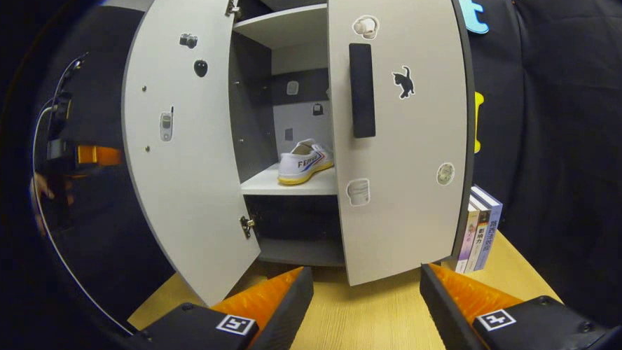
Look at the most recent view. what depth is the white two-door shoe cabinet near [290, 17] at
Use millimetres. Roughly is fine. 409 mm
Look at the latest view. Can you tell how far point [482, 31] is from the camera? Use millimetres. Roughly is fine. 579 mm
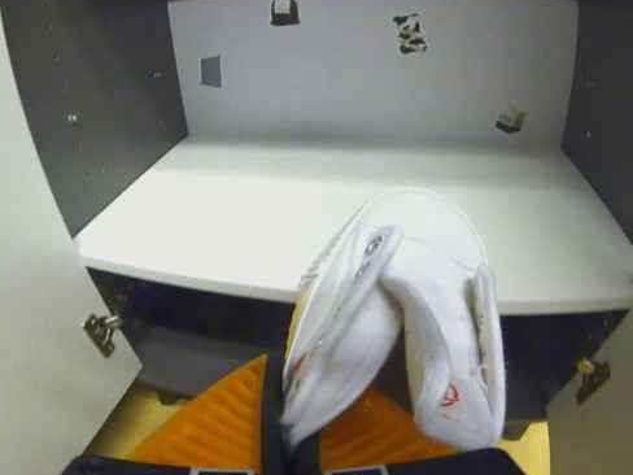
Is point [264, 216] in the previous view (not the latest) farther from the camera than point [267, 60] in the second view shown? yes
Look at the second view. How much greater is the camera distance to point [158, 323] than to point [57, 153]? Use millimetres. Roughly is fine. 203 mm
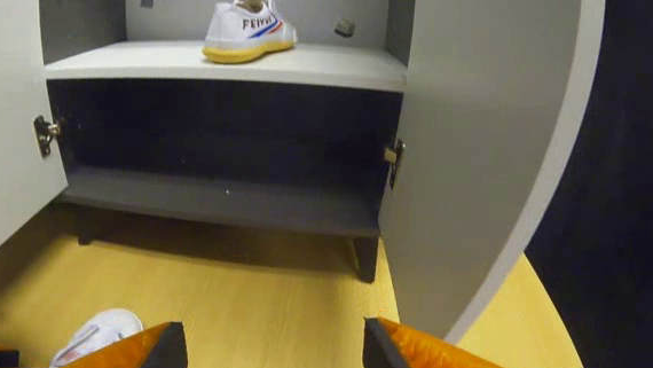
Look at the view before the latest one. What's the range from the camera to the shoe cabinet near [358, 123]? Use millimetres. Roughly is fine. 480 mm
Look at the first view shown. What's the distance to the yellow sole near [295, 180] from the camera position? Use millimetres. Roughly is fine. 470 mm
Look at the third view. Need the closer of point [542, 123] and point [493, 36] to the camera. point [542, 123]
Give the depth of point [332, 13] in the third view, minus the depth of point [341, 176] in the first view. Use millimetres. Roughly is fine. 237 mm
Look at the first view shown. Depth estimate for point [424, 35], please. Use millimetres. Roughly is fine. 277 mm
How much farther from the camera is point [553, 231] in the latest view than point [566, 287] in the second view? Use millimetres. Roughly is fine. 621 mm
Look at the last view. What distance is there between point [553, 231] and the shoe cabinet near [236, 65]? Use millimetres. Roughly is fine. 953 mm
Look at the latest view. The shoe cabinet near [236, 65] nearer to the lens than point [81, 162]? yes
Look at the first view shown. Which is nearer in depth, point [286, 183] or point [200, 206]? point [200, 206]
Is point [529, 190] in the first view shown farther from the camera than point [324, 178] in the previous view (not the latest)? yes
